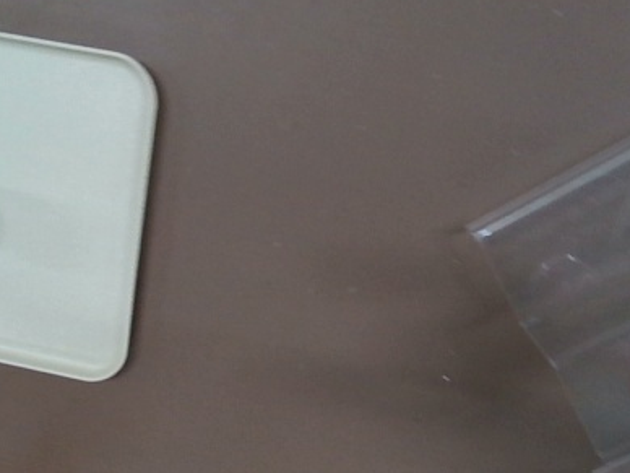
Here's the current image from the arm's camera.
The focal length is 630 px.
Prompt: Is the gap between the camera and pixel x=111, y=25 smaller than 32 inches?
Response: Yes

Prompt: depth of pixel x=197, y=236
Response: 492 millimeters

